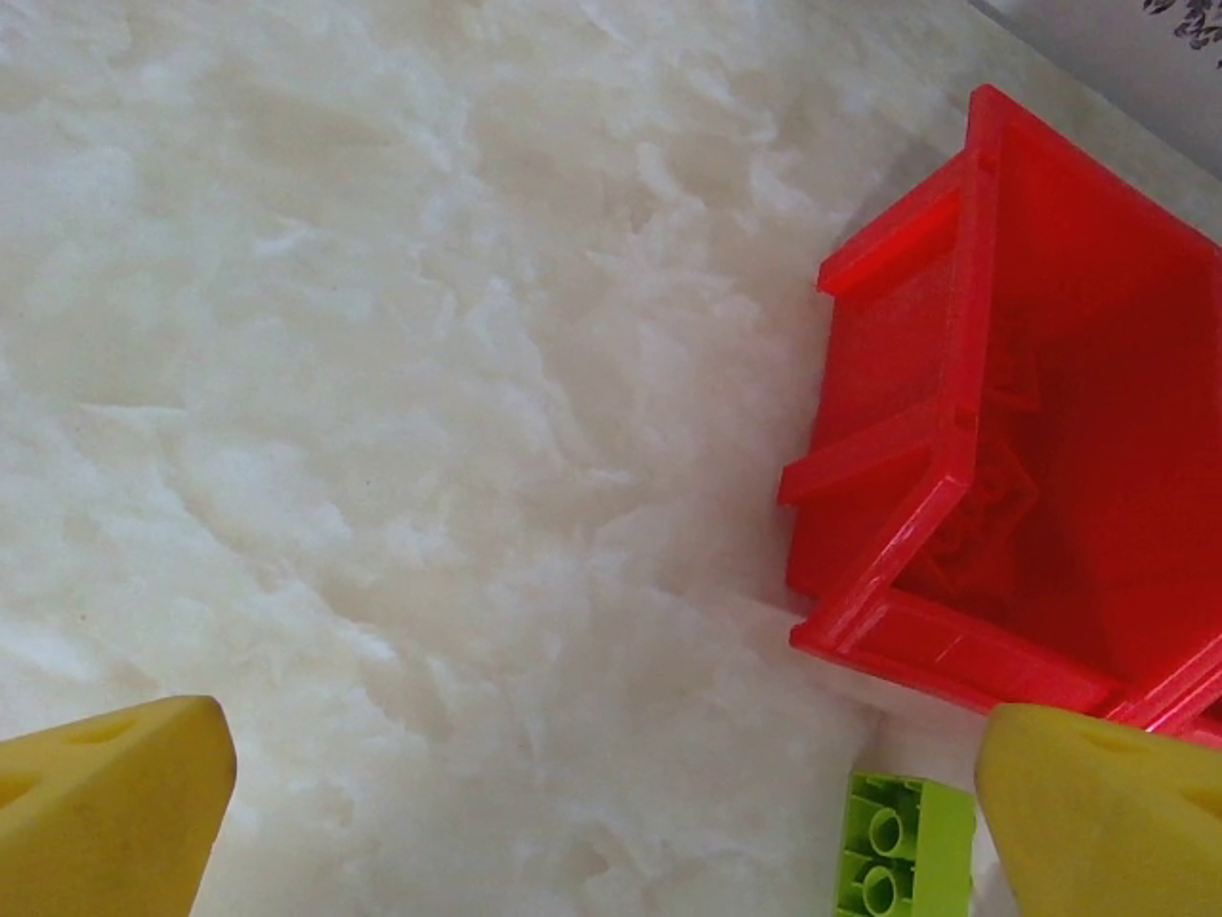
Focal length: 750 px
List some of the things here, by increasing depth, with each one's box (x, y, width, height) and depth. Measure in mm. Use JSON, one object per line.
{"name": "green toy block", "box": [834, 772, 142, 145], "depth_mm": 211}
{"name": "red plastic bin", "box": [779, 86, 443, 655], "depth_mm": 270}

